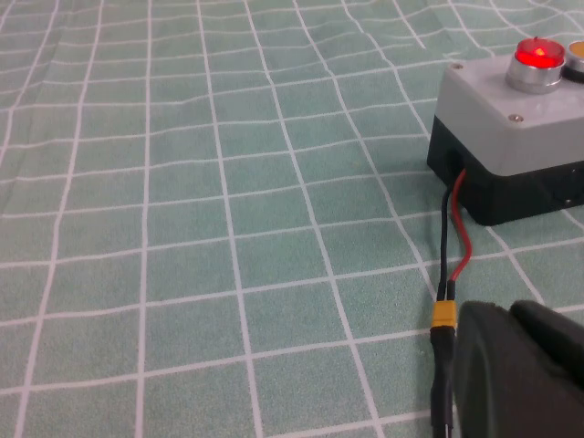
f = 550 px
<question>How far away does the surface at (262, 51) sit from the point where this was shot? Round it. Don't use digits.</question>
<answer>nineteen inches</answer>
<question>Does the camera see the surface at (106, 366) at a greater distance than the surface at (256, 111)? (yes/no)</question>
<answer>no</answer>
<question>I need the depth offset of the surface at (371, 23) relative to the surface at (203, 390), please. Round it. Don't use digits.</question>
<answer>eleven inches</answer>
